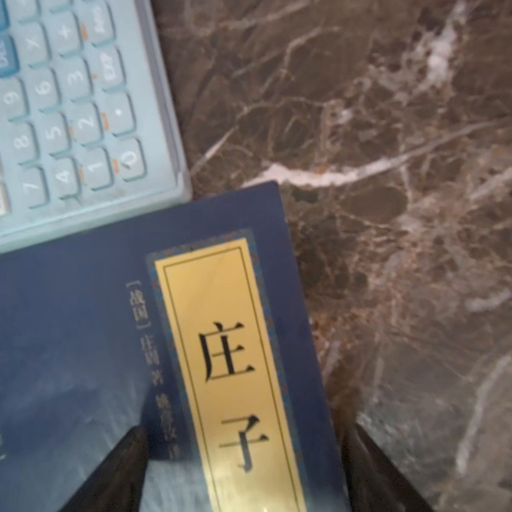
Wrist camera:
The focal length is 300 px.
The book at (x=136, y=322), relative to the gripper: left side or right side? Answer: left
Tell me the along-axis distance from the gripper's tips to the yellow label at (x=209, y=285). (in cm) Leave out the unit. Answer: 0.7
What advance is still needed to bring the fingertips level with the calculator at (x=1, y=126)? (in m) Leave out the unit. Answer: 0.036
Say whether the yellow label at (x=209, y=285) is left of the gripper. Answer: yes
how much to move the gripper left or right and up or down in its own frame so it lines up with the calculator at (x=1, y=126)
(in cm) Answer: left: 7.7, then up: 7.9
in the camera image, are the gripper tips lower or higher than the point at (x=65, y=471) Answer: higher
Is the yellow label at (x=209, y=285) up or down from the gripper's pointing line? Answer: up
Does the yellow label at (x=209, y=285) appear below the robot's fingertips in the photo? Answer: no
